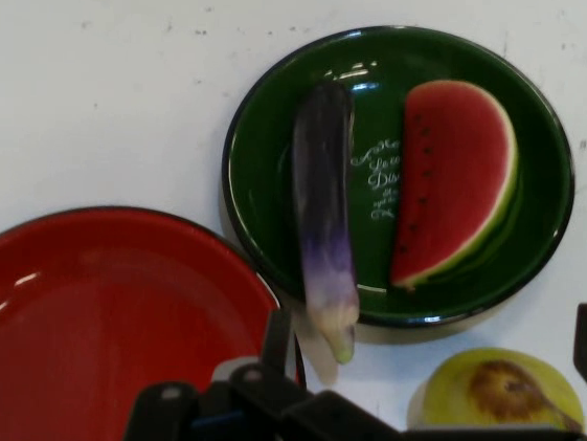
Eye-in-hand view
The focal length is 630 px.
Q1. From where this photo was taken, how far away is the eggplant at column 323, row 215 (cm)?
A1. 36.2 centimetres.

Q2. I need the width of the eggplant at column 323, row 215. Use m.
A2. 0.030 metres.

